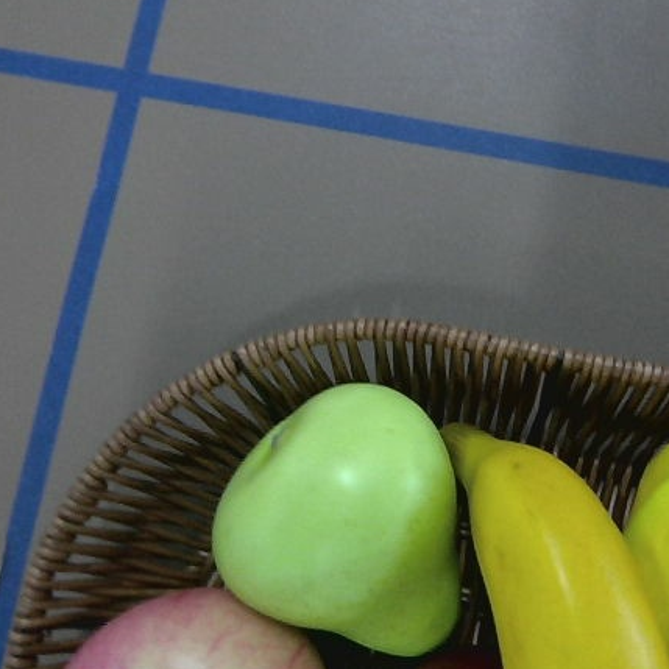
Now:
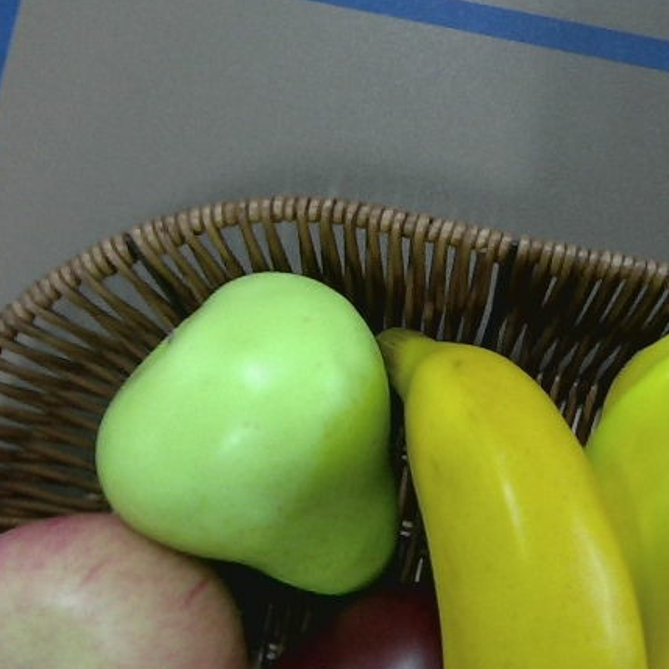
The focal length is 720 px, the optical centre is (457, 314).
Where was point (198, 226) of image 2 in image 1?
[293, 344]
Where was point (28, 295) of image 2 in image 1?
[152, 405]
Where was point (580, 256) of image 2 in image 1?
[617, 366]
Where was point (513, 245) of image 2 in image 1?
[559, 358]
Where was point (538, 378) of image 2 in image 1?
[580, 462]
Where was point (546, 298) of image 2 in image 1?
[586, 399]
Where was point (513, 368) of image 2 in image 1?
[563, 468]
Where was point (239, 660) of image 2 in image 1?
out of view
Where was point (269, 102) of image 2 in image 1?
[342, 224]
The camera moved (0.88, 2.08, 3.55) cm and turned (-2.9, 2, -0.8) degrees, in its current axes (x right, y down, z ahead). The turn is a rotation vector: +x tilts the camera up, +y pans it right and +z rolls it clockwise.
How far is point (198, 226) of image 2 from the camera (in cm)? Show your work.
Match in image 1: (293, 344)
Lens distortion: small
Corrected for the turn = (293, 344) rotated by (2.9, -2, 0.8) degrees = (266, 305)
Disparity in y = 305 - 226 = 79 px
Pixels from centre = 305 - 314 = -9 px
Depth = (focal length * move down - pixels from centre * move ahead) / disparity = (720 * 2.08 - (-9) * 3.55) / 79 = (1497.6 - (-31.95)) / 79 = 1529.55 / 79 = 19.4 cm
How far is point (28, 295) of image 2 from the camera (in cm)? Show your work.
Match in image 1: (152, 405)
Lens distortion: small
Corrected for the turn = (152, 405) rotated by (2.9, -2, 0.8) degrees = (123, 365)
Disparity in x = 123 - 28 = 95 px
Pixels from centre = 123 - 457 = -334 px
Depth = (focal length * move right - pixels from centre * move ahead) / disparity = (720 * 0.88 - (-334) * 3.55) / 95 = (633.6 - (-1185.7)) / 95 = 1819.3 / 95 = 19.2 cm
